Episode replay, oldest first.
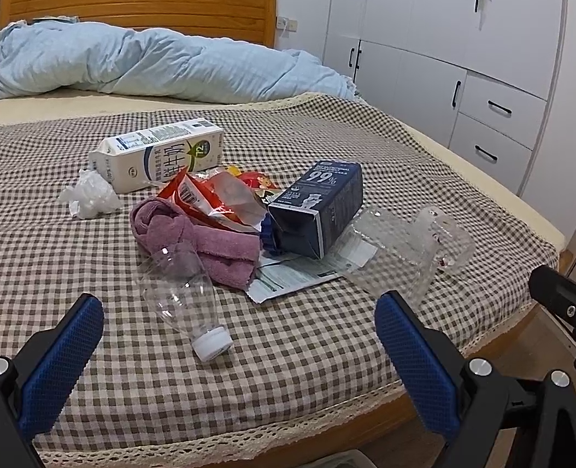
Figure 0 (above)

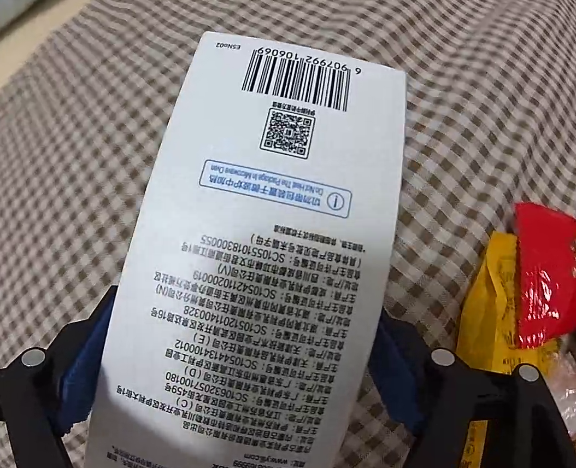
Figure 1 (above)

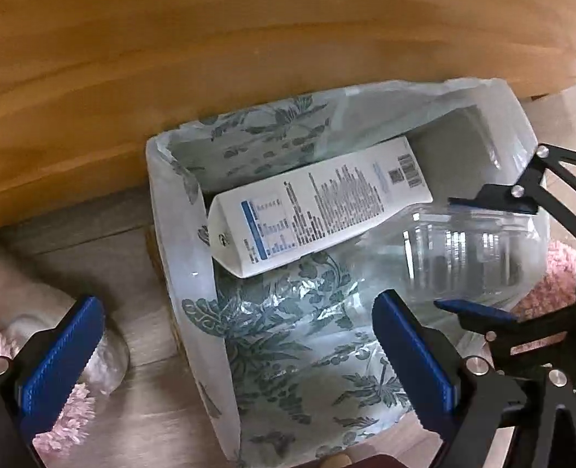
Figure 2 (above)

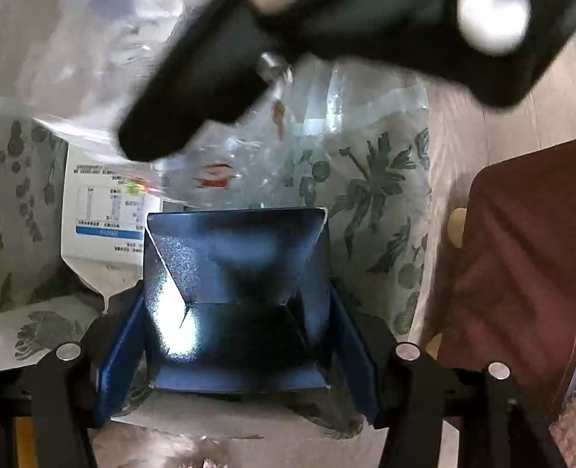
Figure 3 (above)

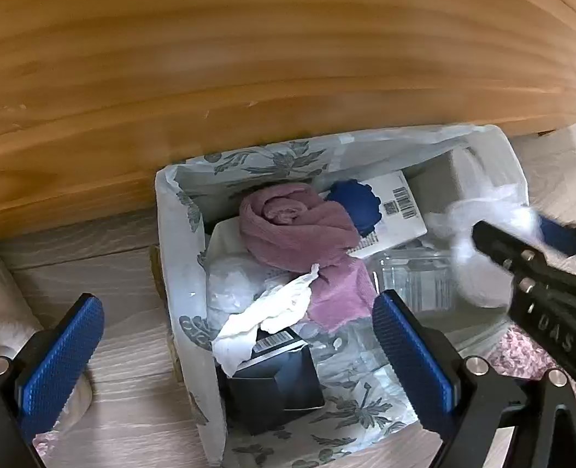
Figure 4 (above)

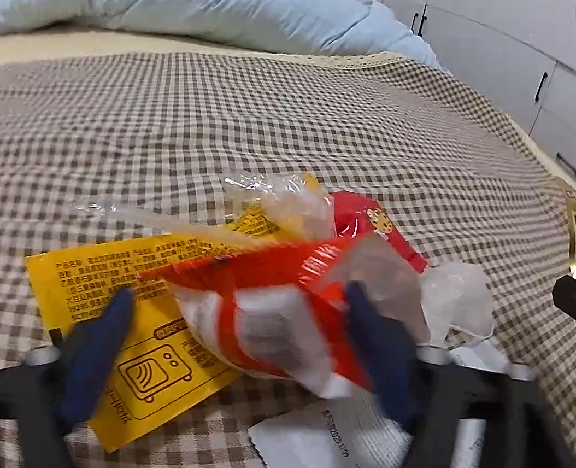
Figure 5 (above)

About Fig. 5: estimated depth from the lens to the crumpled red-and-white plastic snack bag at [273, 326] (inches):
4.1
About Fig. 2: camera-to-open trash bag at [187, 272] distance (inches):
5.9
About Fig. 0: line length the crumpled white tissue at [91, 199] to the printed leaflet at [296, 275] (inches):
11.1
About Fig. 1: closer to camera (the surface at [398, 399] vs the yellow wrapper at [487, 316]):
surface at [398, 399]
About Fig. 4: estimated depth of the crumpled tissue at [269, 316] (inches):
9.0
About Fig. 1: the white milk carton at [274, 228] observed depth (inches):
3.2
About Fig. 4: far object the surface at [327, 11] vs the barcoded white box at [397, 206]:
barcoded white box at [397, 206]
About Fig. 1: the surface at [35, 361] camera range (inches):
2.4
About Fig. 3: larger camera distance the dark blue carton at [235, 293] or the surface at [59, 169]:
surface at [59, 169]
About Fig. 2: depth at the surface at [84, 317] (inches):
3.4
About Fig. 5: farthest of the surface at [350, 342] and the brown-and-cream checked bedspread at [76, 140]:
brown-and-cream checked bedspread at [76, 140]
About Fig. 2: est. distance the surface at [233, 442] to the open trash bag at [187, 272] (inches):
3.8
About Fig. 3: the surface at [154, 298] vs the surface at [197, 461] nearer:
surface at [154, 298]
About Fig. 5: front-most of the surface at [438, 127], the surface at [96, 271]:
surface at [96, 271]
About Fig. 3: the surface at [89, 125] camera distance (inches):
2.5
